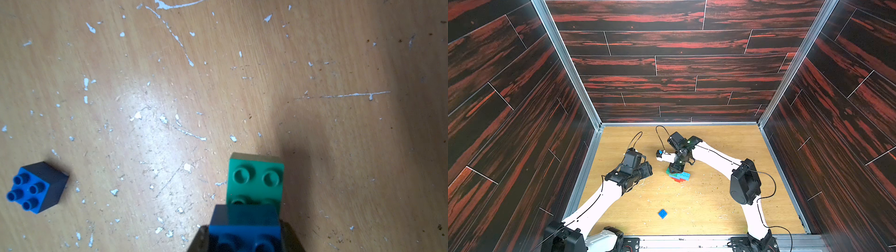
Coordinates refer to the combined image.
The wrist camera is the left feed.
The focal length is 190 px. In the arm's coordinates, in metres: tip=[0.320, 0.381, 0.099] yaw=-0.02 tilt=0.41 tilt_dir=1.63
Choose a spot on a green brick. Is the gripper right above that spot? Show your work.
Green brick: at (254, 179)
Spot straight below the gripper: (238, 236)
Offset right in the picture ≈ 0.009 m
Offset up in the picture ≈ 0.022 m
Picture right, in the arm's axes = (cos(yaw), sin(yaw)) = (cos(-0.02), sin(-0.02)) = (1.000, -0.020)
Picture up, in the arm's axes = (-sin(yaw), cos(yaw)) = (0.020, 1.000)
Move = offset right × picture right + offset up × picture up = 0.009 × (1.000, -0.020) + 0.022 × (0.020, 1.000) = (0.009, 0.022) m
New position = tip + move = (0.320, 0.381) + (0.009, 0.022) = (0.329, 0.403) m
Distance to move = √(0.009² + 0.022²) = 0.024 m
Lined up (within 0.02 m)? 0.024 ≥ 0.02, so no
